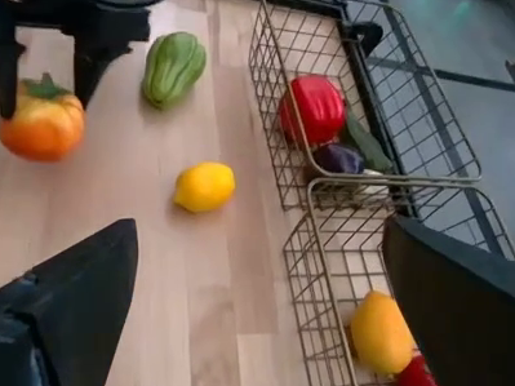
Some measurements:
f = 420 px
1. If the arm picks up objects in order from the right of the image to the left, which does it grab first, the lemon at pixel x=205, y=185 or the red pepper at pixel x=319, y=101?
the red pepper
2. Starting a slow downward pan at the top of the picture, which would a viewer see before the other: the red pepper at pixel x=319, y=101 or the lemon?
the red pepper
3. To crop the red pepper at pixel x=319, y=101 out of the photo while keeping the lemon, which edge should you trim from: top or bottom?
top
4. Someone named the side of the lemon that the red pepper at pixel x=319, y=101 is on and got it right. Which side did they name, left or right?
right
